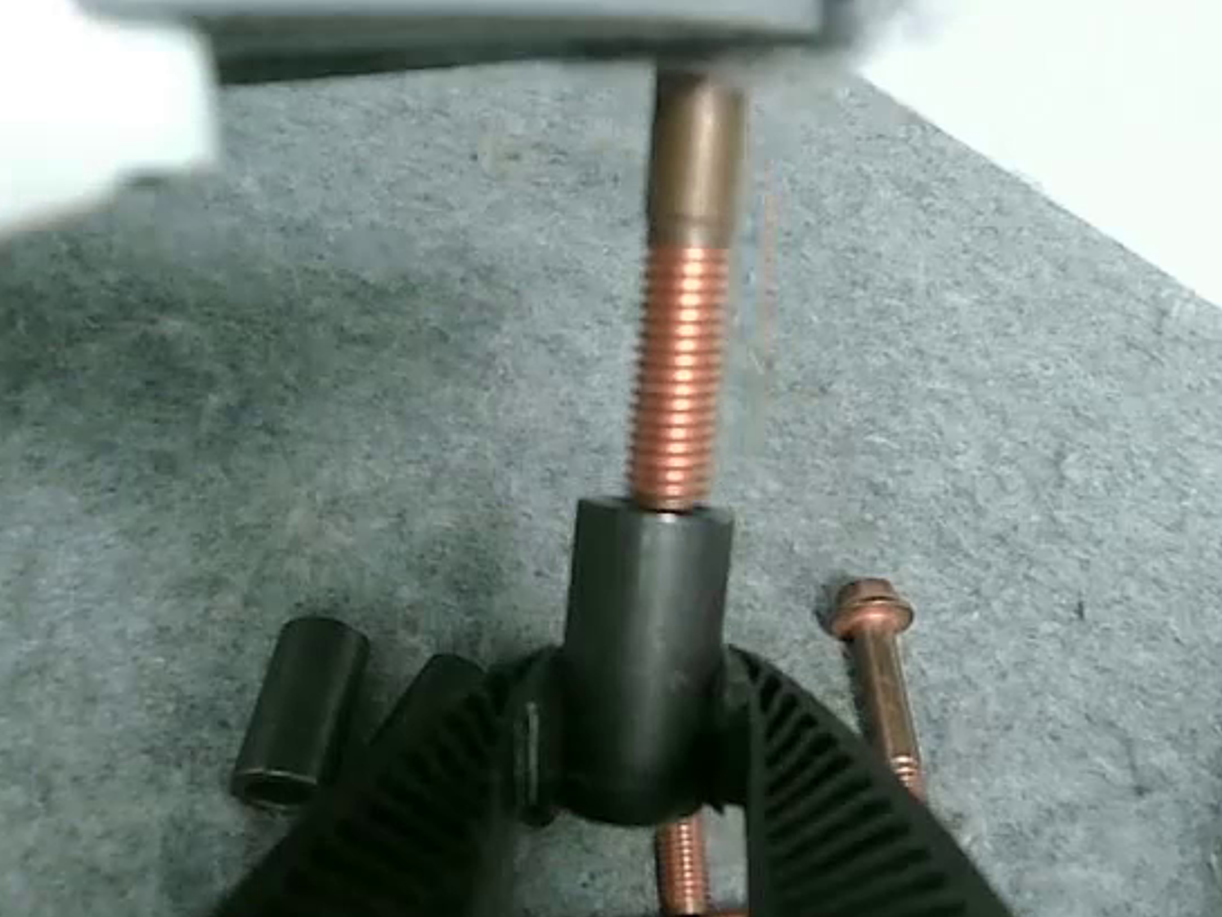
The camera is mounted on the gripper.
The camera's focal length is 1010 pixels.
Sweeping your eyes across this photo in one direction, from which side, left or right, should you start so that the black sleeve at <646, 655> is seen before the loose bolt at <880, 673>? left
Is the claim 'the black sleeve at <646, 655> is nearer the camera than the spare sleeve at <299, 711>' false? no
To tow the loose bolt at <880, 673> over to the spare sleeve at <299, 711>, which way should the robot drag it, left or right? left
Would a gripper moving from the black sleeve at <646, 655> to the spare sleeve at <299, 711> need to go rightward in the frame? no
